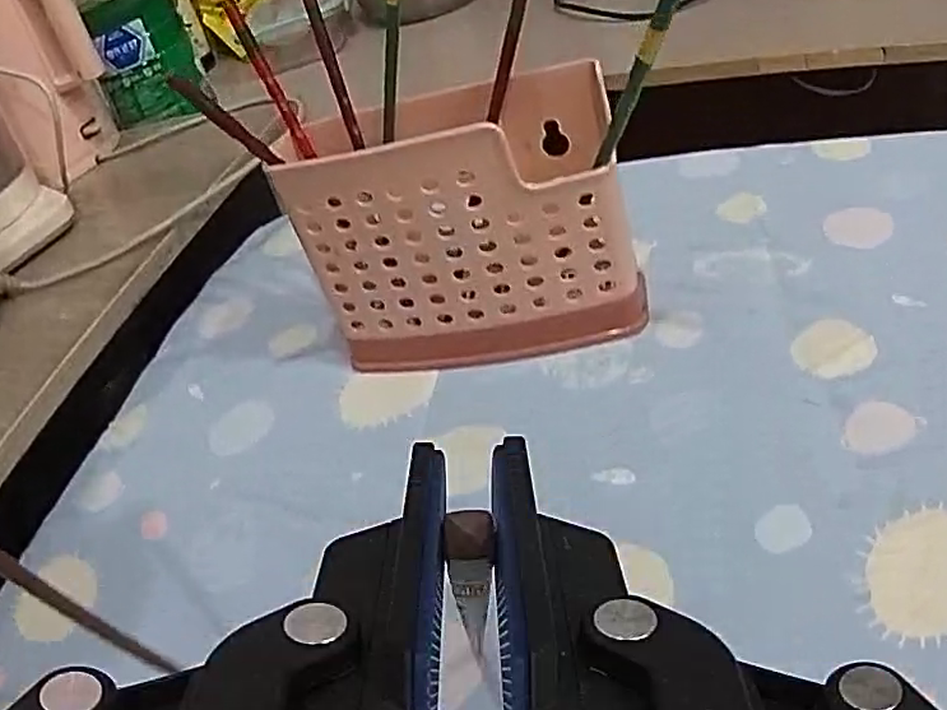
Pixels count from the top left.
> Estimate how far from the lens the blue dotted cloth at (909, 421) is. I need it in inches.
That's 13.3 in.
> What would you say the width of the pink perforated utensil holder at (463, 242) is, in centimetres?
Around 18.4 cm across.
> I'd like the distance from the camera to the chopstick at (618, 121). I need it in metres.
That's 0.378 m.
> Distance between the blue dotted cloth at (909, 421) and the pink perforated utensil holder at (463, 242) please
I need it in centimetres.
About 25.2 cm.
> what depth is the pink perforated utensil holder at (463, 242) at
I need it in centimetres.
Looks like 42.9 cm.
